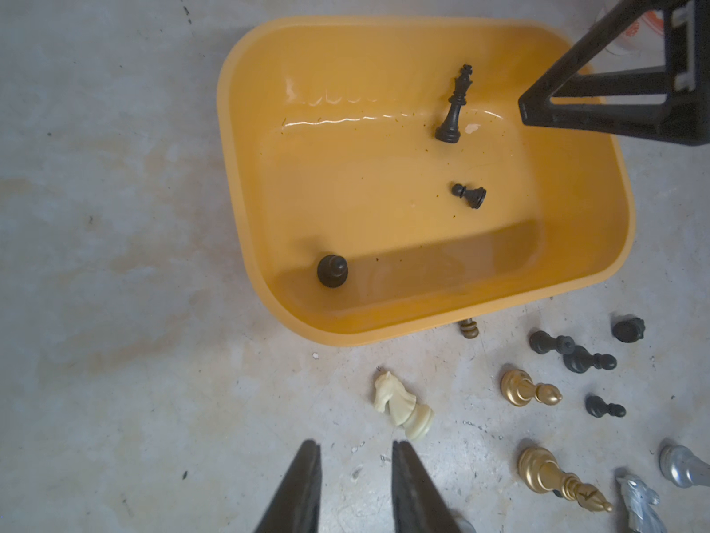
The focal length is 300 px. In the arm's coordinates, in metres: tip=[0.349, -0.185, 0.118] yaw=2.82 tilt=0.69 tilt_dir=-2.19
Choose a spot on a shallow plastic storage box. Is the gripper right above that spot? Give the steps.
Shallow plastic storage box: pixel (262, 207)
Going straight down, the gripper lands at: (308, 391)
Gap right in the image: about -0.033 m
Gap up in the image: about 0.112 m
Image right, in the arm's axes = (cos(yaw), sin(yaw)) = (cos(2.82), sin(2.82)) = (-0.949, 0.316)
Image up, in the arm's axes = (-sin(yaw), cos(yaw)) = (-0.316, -0.949)
Move = gap right * image right + gap up * image up = -0.033 * (-0.949, 0.316) + 0.112 * (-0.316, -0.949) = (-0.004, -0.117) m
Goal = tip + move = (0.349, -0.185) + (-0.004, -0.117) = (0.345, -0.302) m
Length of the move = sqrt((-0.004)^2 + (-0.117)^2) = 0.117 m
Lined up (within 0.02 m)? 0.117 >= 0.02, so no
